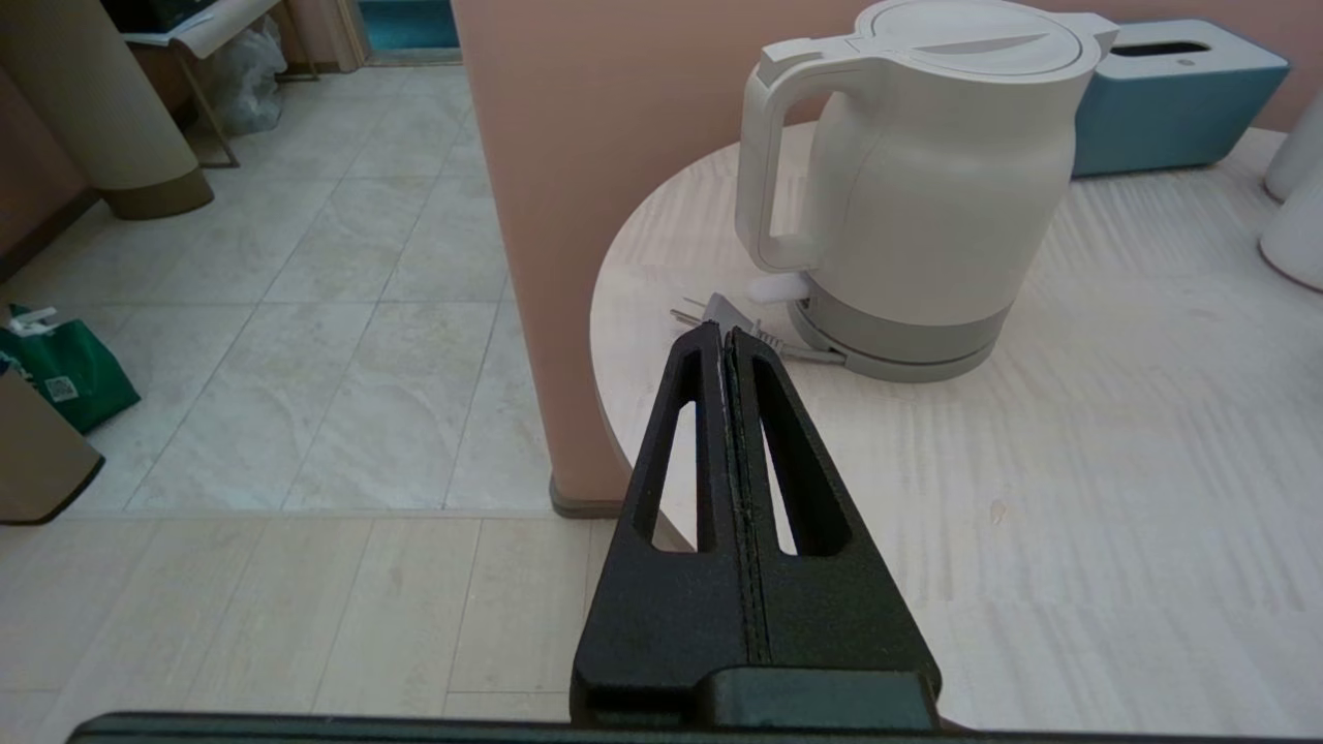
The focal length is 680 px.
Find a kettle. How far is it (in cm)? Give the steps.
Pixel: (909, 186)
Edges: (741, 139), (1054, 212)
Apparent span = √((1054 - 741)² + (212 - 139)²) = 321 px
Actual span ≈ 17.7 cm
Distance = focal length × actual span / apparent span = 680 × 17.7 / 321 = 37.5 cm
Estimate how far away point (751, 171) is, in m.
0.369
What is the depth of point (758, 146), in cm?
35.6
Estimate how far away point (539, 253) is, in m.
0.852
